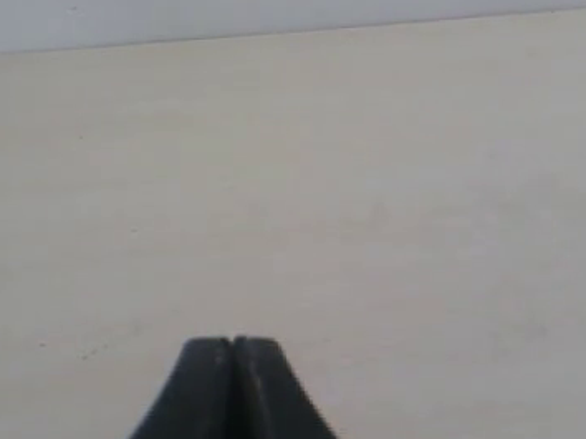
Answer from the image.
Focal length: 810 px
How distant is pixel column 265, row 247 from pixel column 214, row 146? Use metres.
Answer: ~0.110 m.
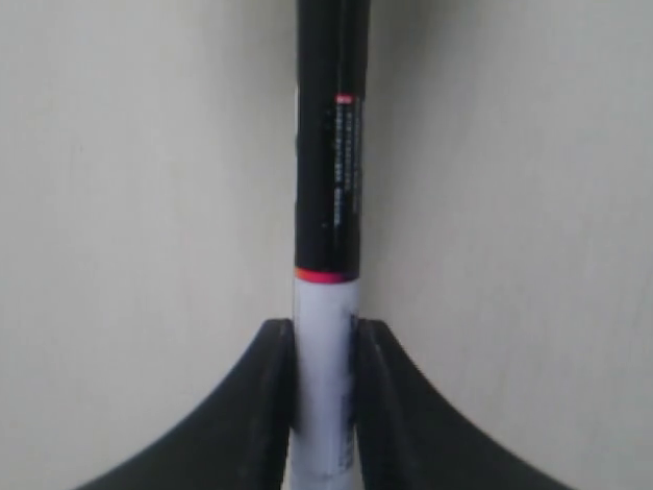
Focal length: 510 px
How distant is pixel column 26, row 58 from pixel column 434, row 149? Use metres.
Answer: ~0.151 m.
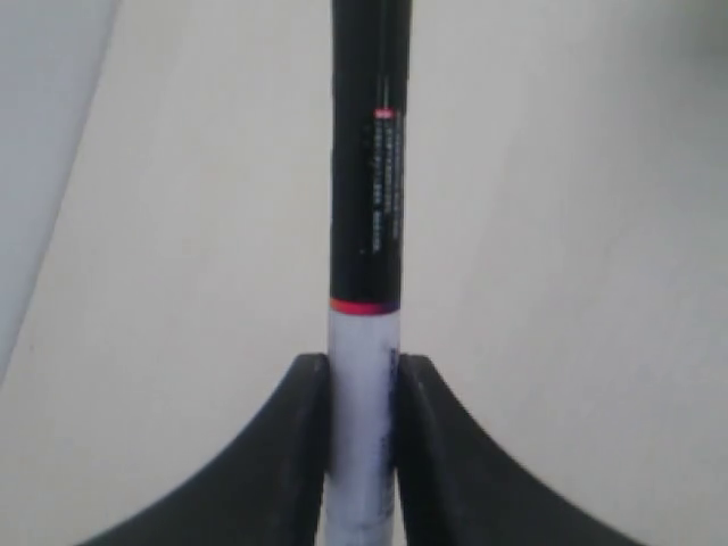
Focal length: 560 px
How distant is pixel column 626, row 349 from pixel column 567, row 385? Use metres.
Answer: ~0.019 m.
